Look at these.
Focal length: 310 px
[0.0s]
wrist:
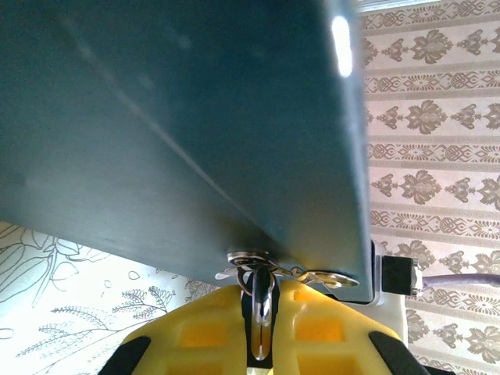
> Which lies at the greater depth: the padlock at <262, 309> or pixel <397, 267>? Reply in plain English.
Pixel <397, 267>, it's more distant.
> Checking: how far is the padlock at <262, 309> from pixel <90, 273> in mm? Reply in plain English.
Approximately 70 millimeters.
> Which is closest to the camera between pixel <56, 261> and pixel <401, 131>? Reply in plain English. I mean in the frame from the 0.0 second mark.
Pixel <56, 261> is in front.
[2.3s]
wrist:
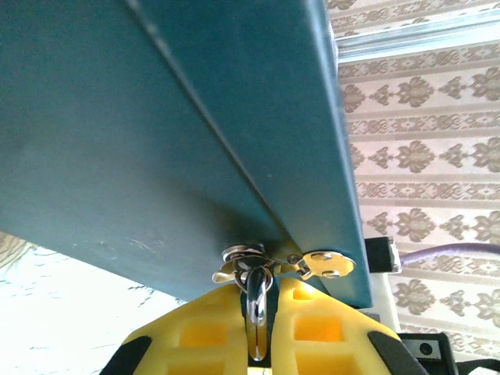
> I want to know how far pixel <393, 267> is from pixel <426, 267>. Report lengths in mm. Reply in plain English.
About 485 millimeters.
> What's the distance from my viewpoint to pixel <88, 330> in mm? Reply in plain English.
The depth is 121 millimeters.
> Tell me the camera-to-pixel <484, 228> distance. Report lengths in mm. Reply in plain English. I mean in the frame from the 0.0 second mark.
I'd estimate 565 millimeters.
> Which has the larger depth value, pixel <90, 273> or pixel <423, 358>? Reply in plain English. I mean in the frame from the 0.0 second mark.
Looks like pixel <423, 358>.
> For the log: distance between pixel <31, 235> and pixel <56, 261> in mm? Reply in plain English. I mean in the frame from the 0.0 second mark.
About 13 millimeters.
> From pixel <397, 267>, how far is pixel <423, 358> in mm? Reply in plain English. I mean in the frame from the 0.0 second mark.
About 564 millimeters apart.
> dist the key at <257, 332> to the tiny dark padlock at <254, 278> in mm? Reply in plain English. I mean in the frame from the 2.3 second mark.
Somewhere around 12 millimeters.
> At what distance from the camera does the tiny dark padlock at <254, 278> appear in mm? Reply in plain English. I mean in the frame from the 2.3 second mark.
I'd estimate 76 millimeters.
